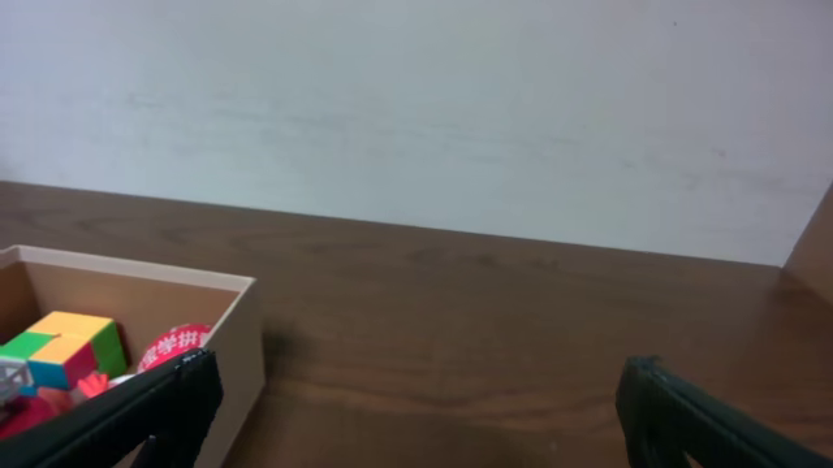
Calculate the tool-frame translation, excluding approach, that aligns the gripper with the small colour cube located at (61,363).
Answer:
left by 237 mm / down by 126 mm
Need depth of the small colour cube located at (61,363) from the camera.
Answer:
~281 mm
